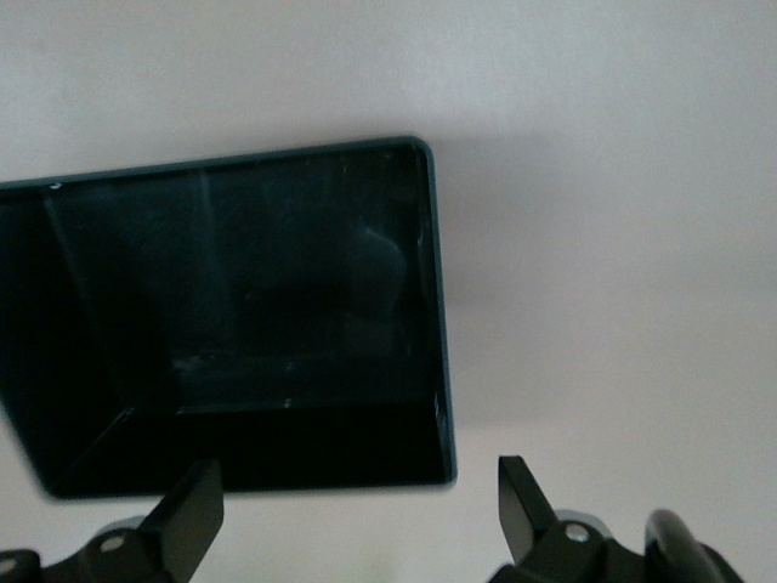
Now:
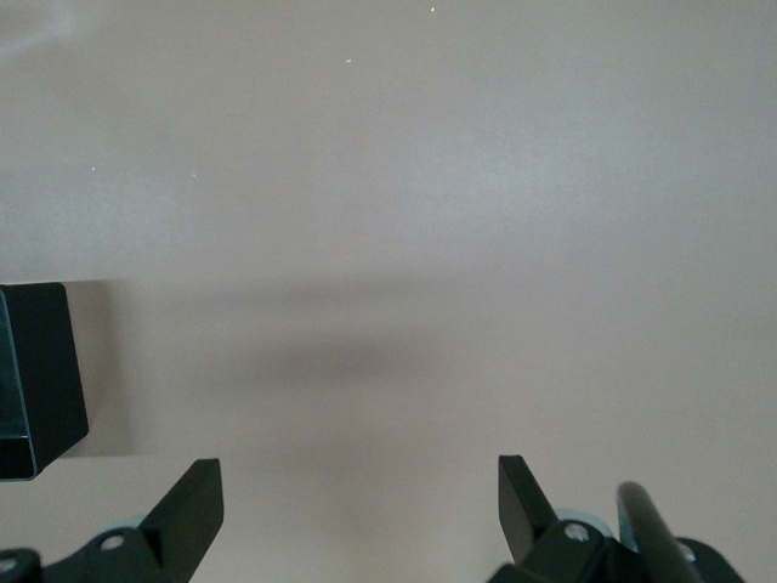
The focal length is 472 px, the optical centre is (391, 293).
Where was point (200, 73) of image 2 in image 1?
out of view
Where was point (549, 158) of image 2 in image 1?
[448, 58]
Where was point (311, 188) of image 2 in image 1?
[62, 104]
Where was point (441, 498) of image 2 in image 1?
[308, 524]
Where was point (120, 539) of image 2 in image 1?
on the gripper
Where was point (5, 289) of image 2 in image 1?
out of view
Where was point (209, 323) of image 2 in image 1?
out of view
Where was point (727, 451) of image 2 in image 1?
[677, 485]
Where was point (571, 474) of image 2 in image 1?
[472, 504]
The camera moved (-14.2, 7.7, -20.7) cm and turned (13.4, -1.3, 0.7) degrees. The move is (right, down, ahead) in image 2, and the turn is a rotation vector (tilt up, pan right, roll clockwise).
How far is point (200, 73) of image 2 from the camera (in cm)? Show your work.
In image 1: out of view, so can't triangulate
Estimated depth: about 57.9 cm
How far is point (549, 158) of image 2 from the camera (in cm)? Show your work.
In image 1: (448, 58)
Lens distortion: small
With the camera's turn undone = (448, 58) rotated by (-13.4, 1.3, -0.7) degrees = (452, 182)
Disparity in x = 452 - 549 = -97 px
Pixels from centre = 452 - 391 = 61 px
Depth = (focal length * move right - pixels from centre * move ahead) / disparity = (472 * (-14.2) - 61 * (-20.7)) / (-97) = (-6702.4 - (-1262.7)) / (-97) = -5439.7 / (-97) = 56.1 cm
